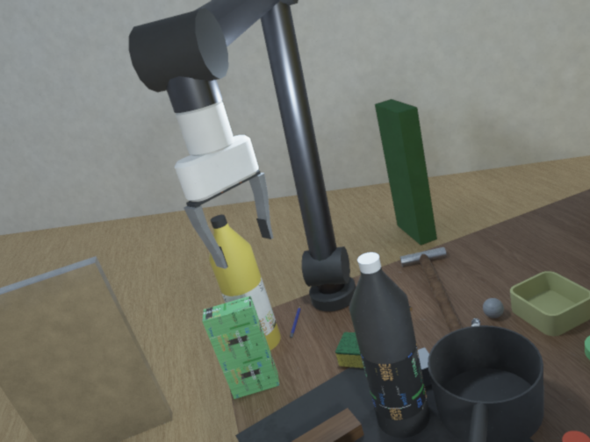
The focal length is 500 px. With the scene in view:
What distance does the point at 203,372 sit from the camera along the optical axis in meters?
2.218

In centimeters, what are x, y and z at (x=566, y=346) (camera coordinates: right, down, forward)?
(48.3, 22.4, 87.1)

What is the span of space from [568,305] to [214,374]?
1.588 meters

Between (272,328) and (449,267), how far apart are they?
0.449 m

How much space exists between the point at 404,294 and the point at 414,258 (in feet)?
1.680

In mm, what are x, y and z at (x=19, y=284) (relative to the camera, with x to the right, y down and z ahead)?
(-897, 208, 1680)

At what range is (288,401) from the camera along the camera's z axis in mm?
934

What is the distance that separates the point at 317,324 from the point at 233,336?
0.259 metres

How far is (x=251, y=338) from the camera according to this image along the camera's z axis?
3.035ft

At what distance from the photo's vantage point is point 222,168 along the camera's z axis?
683 mm

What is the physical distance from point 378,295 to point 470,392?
0.944ft

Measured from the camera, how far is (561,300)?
97.6 cm

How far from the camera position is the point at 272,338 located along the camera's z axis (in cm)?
107.8

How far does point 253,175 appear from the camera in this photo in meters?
0.734

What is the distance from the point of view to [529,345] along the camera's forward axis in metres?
0.775

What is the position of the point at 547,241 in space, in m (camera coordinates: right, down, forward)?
(0.604, 0.050, 1.174)

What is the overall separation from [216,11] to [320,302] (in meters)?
0.668

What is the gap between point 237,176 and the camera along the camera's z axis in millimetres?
702
